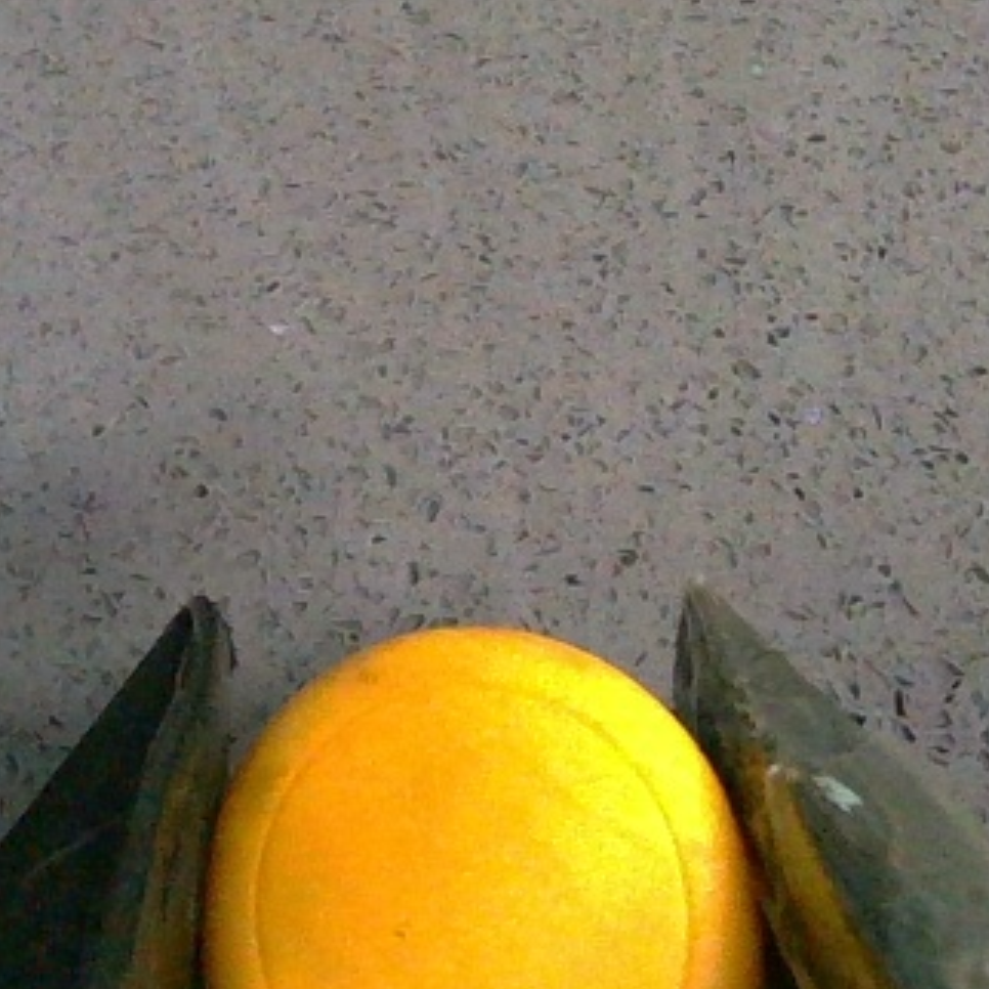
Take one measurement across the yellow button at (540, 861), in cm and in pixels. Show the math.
Real span ≈ 3.3 cm
Edges: (213, 861), (744, 861)
Span in pixels = 744 - 213 = 531 px
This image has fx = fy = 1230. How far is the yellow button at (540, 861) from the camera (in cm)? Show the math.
Depth = focal length * real span / span in pixels = 1230 * 3.3 / 531 = 7.6 cm
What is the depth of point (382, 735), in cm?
8.0
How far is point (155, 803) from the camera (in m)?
0.074
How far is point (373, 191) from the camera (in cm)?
21.6
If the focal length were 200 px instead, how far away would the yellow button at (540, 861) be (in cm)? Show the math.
Depth = focal length * real span / span in pixels = 200 * 3.3 / 531 = 1.2 cm
